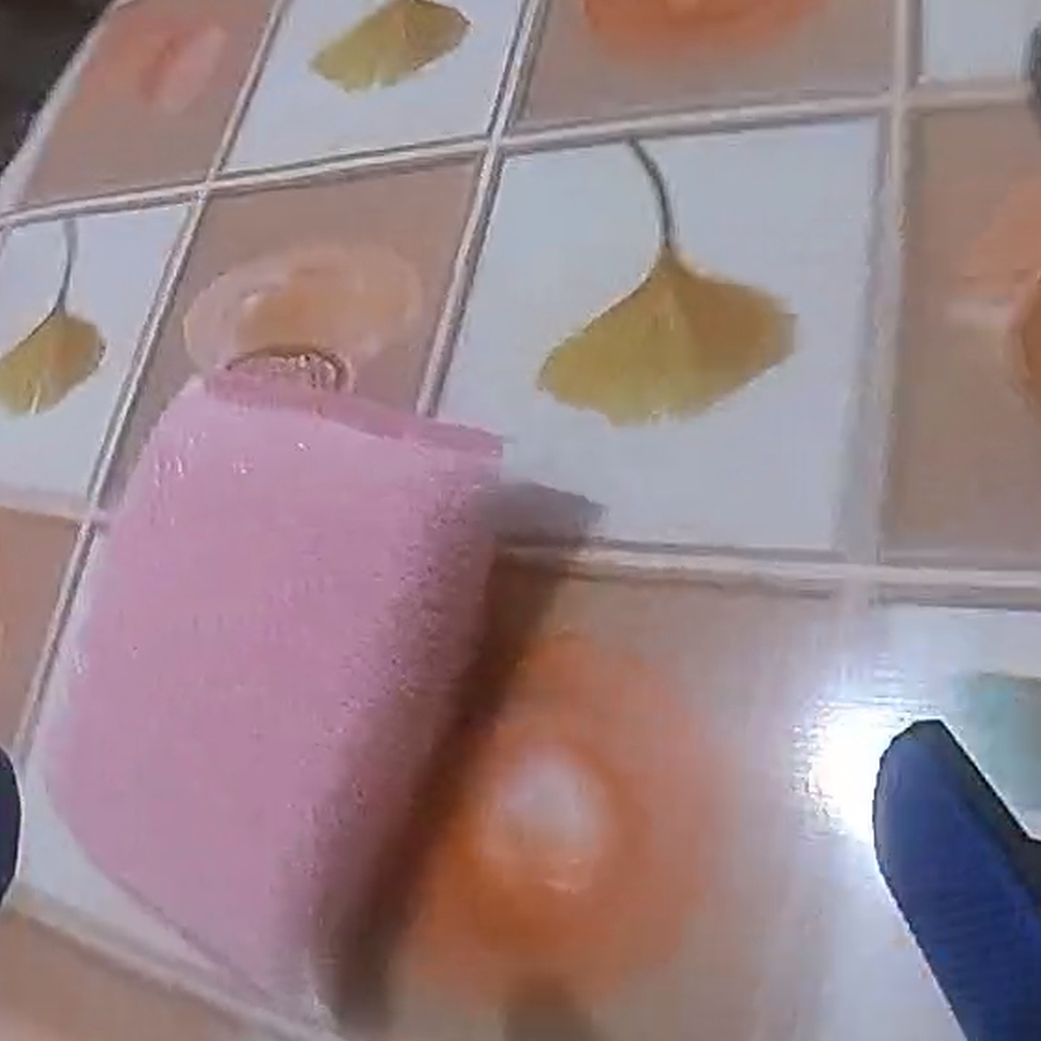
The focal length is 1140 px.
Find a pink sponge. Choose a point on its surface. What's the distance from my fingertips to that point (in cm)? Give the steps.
Where the fingertips would meet: pixel (446, 734), depth ≈ 13.1 cm
Pink sponge: pixel (282, 600), depth ≈ 19.8 cm
Ahead = object depth - fingertip depth = 19.8 - 13.1 = 6.7 cm
Right of the fingertips ≈ -2.9 cm
Down from the fingertips ≈ -0.6 cm
Distance = sqrt(ahead^2 + right^2 + down^2) = sqrt(6.7^2 + (-2.9)^2 + (-0.6)^2) = 7.3 cm
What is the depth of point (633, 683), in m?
0.191
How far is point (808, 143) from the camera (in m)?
0.218
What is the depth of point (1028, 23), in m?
0.201
